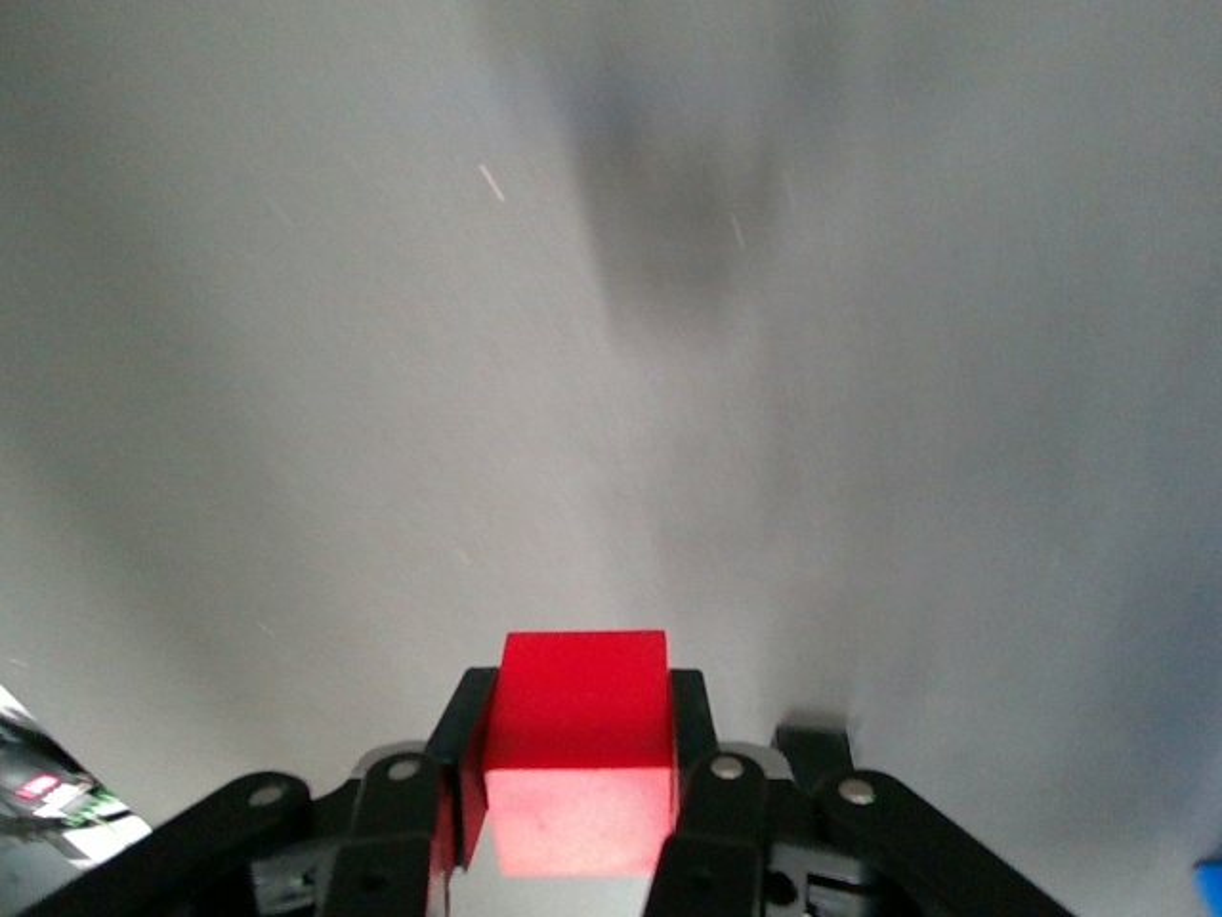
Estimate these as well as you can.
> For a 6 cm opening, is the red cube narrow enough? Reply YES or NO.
YES
